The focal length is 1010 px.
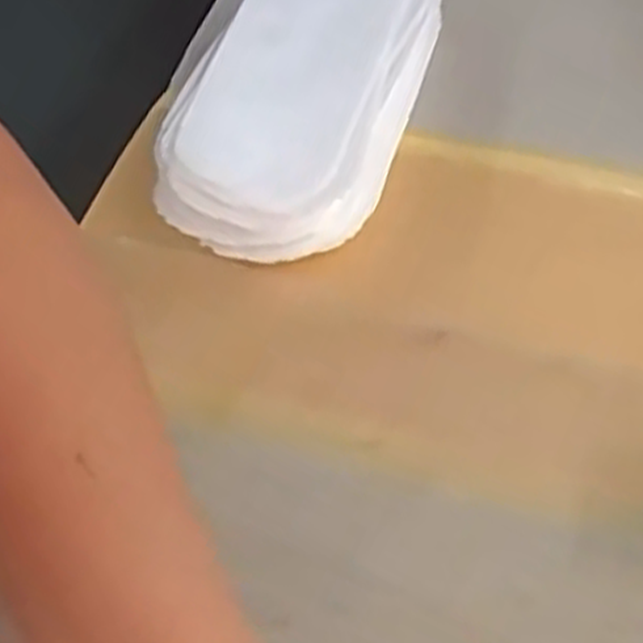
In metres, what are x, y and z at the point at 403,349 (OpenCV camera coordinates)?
(0.033, 0.011, 0.403)

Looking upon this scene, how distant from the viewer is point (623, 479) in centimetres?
37.1

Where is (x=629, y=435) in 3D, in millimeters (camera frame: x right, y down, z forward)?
(116, 43, 384)

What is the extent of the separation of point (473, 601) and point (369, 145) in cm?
19.0

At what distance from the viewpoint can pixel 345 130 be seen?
418 millimetres

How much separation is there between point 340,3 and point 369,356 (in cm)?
17.5

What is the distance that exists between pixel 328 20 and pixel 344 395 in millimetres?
179

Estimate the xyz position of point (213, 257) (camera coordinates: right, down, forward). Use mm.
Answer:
(-45, -27, 420)

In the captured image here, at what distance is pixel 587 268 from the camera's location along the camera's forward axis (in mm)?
433

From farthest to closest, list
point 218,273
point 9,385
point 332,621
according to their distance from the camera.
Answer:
1. point 218,273
2. point 332,621
3. point 9,385

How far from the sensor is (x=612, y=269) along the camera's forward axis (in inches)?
17.04

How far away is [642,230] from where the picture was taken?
0.446 m

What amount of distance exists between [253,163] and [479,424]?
136 mm

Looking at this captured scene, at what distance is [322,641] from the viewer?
0.337 metres

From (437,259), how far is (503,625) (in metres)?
0.166

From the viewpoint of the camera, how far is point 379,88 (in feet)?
1.455

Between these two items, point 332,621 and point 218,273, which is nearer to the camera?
point 332,621

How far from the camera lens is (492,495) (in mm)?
367

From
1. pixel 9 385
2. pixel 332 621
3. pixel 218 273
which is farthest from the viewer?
pixel 218 273

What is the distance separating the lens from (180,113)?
0.421 m

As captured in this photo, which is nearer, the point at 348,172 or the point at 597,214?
the point at 348,172

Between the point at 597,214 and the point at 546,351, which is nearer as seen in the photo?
the point at 546,351
